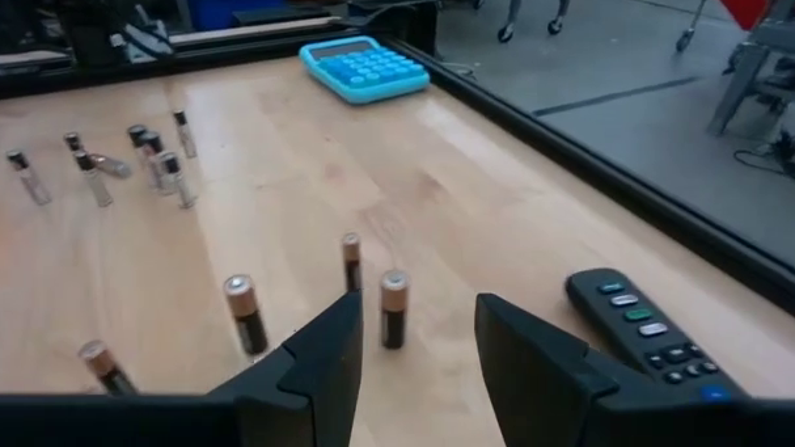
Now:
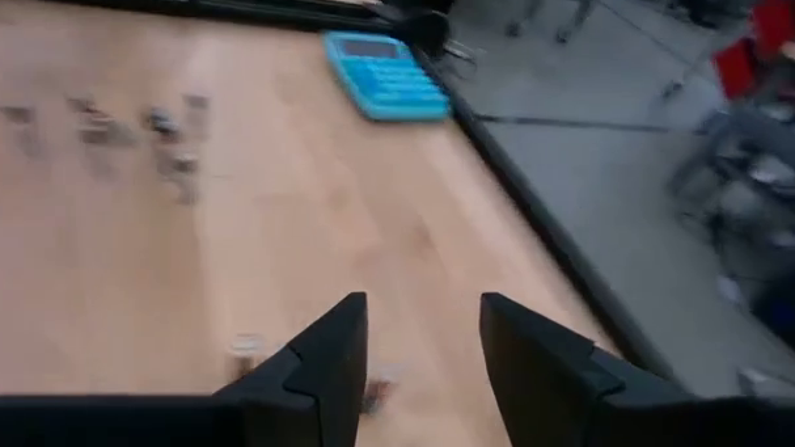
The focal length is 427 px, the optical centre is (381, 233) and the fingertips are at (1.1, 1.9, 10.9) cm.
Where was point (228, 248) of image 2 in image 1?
[230, 233]
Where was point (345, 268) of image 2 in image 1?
[349, 225]
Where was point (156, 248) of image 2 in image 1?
[161, 247]
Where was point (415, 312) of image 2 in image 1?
[433, 249]
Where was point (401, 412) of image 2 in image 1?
[435, 340]
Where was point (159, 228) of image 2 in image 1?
[162, 231]
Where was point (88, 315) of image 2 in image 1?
[99, 311]
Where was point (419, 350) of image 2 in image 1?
[444, 280]
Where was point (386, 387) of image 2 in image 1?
[413, 319]
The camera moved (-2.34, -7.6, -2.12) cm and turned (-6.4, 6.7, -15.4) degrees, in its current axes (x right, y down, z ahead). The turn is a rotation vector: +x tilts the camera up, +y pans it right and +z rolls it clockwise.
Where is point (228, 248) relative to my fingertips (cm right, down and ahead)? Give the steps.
Match in image 1: (230, 233)
Lens distortion: small
Corrected for the turn = (230, 233) rotated by (6.4, -6.7, 15.4) degrees = (182, 135)
Parallax in y = 135 − 248 = -113 px
Pixels from centre = 135 − 233 = -98 px
Depth = (focal length × move down − pixels from centre × move ahead) / parallax = (427 × (-7.6) − (-98) × (-2.12)) / (-113) = (-3245.2 − 207.76) / (-113) = -3452.96 / (-113) = 30.6 cm
Right of the camera = (x − centre x) × depth / focal length = (228 − 381) × 30.6 / 427 = -11.0 cm
Down from the camera = (y − centre y) × depth / focal length = (248 − 233) × 30.6 / 427 = 1.1 cm
Offset = (right, down, depth) − fingertips = (-11.0, 1.1, 30.6) − (1.1, 1.9, 10.9) = (-12.1, -0.8, 19.7) cm
Between the fingers? no
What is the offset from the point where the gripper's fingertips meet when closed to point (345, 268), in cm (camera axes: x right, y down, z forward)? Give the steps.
Match in image 1: (349, 225)
Lens distortion: small
Corrected for the turn = (349, 225) rotated by (6.4, -6.7, 15.4) degrees = (308, 162)
Parallax in y = 162 − 268 = -106 px
Pixels from centre = 162 − 233 = -71 px
Depth = (focal length × move down − pixels from centre × move ahead) / parallax = (427 × (-7.6) − (-71) × (-2.12)) / (-106) = (-3245.2 − 150.52) / (-106) = -3395.72 / (-106) = 32.0 cm
Right of the camera = (x − centre x) × depth / focal length = (345 − 381) × 32.0 / 427 = -2.7 cm
Down from the camera = (y − centre y) × depth / focal length = (268 − 233) × 32.0 / 427 = 2.6 cm
Offset = (right, down, depth) − fingertips = (-2.7, 2.6, 32.0) − (1.1, 1.9, 10.9) = (-3.8, 0.7, 21.1) cm
Between the fingers? no
